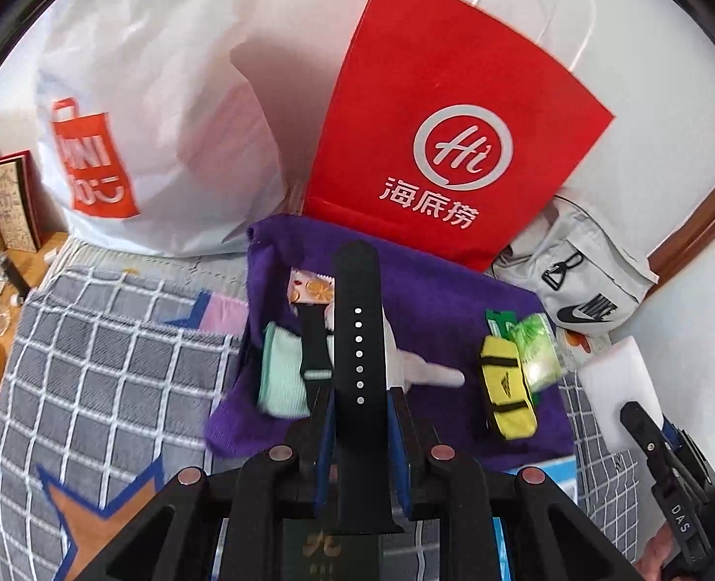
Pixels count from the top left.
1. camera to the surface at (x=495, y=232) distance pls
0.291 m
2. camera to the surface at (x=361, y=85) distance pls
0.186 m
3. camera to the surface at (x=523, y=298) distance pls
0.343 m
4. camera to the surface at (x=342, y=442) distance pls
0.106 m
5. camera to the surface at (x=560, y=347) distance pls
0.374 m
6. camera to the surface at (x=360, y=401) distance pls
0.109 m
